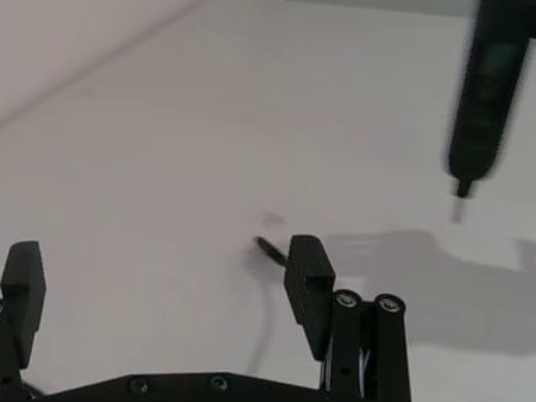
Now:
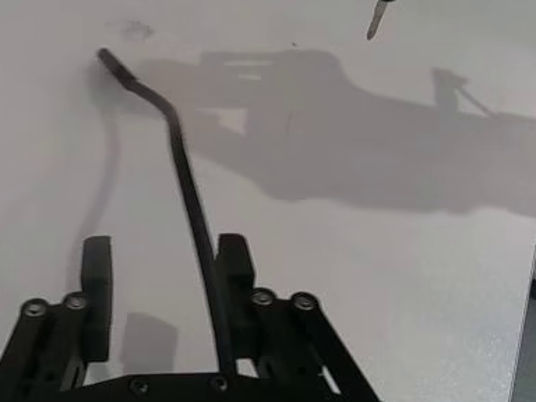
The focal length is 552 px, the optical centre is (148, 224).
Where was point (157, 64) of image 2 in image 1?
hidden
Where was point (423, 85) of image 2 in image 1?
[509, 254]
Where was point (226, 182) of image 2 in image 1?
hidden
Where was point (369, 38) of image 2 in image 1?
[456, 222]
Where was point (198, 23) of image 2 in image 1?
[320, 213]
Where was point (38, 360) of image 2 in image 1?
on the gripper
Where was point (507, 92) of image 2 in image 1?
out of view
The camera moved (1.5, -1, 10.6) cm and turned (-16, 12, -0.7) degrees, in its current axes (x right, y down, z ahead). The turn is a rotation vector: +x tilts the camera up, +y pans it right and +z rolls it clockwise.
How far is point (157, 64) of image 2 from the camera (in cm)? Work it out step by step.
In image 1: hidden, so can't triangulate
Depth by eye ≈ 29.0 cm
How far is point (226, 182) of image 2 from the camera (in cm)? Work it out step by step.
In image 1: hidden, so can't triangulate
Depth by eye ≈ 24.9 cm
